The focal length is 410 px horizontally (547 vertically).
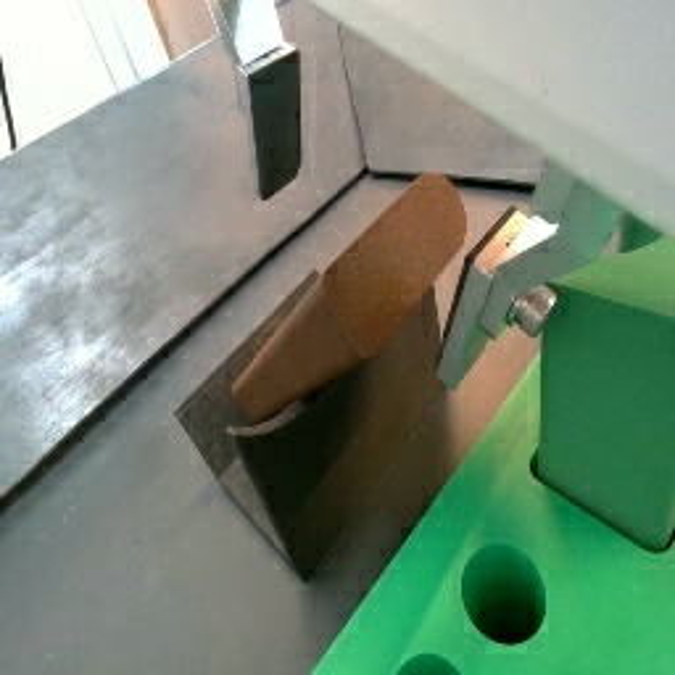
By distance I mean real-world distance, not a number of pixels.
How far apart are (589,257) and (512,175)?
0.291 meters

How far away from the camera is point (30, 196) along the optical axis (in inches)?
14.38

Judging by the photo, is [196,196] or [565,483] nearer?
[565,483]

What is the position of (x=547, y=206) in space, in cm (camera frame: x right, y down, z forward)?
(5.1, -2.4, 9.7)

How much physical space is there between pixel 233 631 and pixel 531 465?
14.1cm

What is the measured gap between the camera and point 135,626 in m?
0.206

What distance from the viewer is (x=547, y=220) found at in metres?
0.097

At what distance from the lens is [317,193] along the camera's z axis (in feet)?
1.478

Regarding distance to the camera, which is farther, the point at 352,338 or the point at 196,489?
the point at 196,489

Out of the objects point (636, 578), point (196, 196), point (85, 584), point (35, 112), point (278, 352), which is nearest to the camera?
point (636, 578)

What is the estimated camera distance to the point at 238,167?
43.4 centimetres

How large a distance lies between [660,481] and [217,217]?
38.3 cm

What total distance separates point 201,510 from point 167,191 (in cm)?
25.9

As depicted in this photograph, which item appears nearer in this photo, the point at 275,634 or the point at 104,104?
the point at 275,634

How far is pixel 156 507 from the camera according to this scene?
10.00 inches

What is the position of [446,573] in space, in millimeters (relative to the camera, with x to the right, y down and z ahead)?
(35, 52, 122)

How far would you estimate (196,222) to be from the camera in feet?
1.316

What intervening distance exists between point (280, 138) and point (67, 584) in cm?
22.6

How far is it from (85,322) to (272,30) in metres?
0.279

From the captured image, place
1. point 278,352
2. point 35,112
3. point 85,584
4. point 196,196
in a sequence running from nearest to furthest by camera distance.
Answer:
point 278,352 < point 85,584 < point 196,196 < point 35,112

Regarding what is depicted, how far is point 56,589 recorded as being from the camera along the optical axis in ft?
0.781

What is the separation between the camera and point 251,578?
202mm

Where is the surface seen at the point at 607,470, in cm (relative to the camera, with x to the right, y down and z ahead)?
(7.3, 2.6, 10.8)
